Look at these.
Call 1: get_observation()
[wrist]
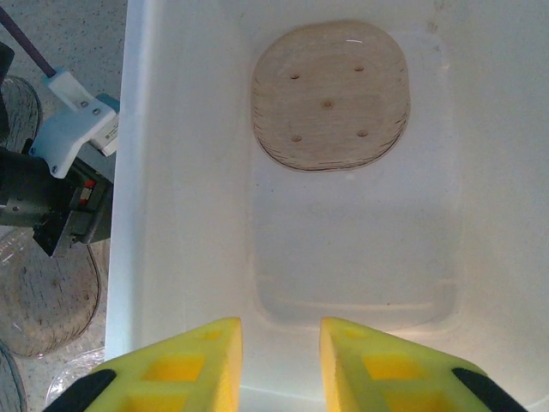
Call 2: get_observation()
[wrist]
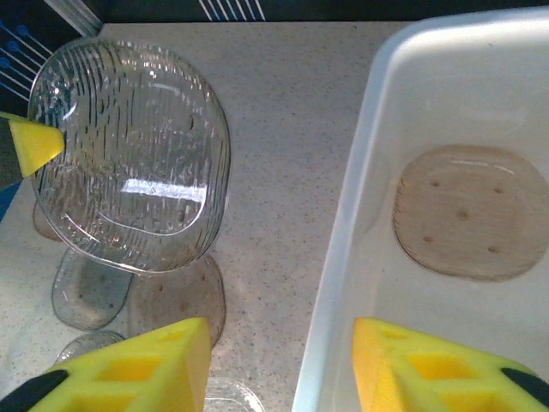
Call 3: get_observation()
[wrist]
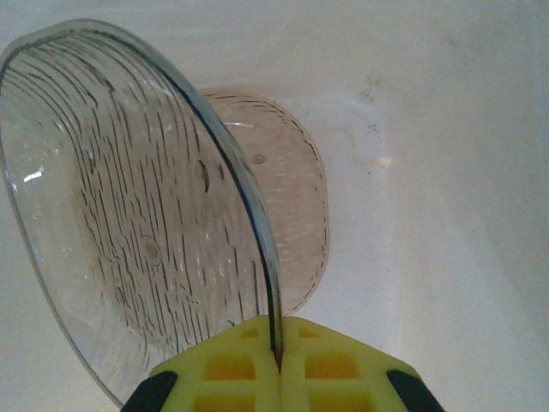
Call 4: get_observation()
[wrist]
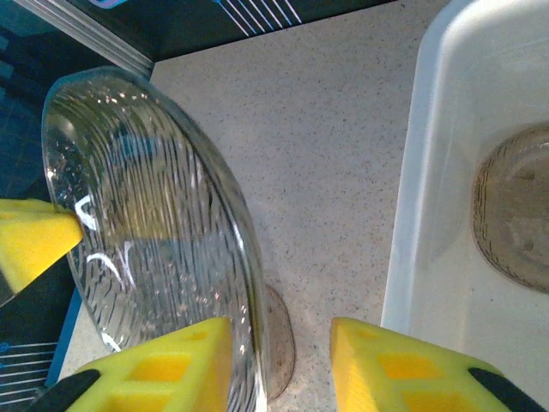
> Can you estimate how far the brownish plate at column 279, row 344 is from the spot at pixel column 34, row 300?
approximately 22.2 inches
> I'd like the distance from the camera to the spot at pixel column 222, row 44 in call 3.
approximately 8.3 inches
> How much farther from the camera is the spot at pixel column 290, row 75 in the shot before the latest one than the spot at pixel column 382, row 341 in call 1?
5.3 inches
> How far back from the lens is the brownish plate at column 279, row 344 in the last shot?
approximately 15.9 inches
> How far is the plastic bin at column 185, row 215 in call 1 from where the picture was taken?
approximately 8.2 inches
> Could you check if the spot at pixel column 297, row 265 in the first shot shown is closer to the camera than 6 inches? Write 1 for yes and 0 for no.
0
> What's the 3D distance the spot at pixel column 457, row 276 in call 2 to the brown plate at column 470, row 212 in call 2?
approximately 2.7 inches
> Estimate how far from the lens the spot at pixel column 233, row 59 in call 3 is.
approximately 8.3 inches
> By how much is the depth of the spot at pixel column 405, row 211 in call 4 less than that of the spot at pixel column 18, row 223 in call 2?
16.3 inches
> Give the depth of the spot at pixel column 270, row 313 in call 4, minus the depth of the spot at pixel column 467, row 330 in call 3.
8.4 inches
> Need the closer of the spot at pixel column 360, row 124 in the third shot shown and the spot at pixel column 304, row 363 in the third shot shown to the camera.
the spot at pixel column 304, row 363 in the third shot shown
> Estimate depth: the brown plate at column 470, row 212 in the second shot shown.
approximately 14.0 inches
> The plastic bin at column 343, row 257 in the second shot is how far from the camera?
approximately 8.6 inches
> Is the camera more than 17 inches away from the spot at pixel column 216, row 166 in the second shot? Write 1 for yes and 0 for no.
0
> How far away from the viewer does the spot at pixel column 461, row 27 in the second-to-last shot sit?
approximately 7.7 inches
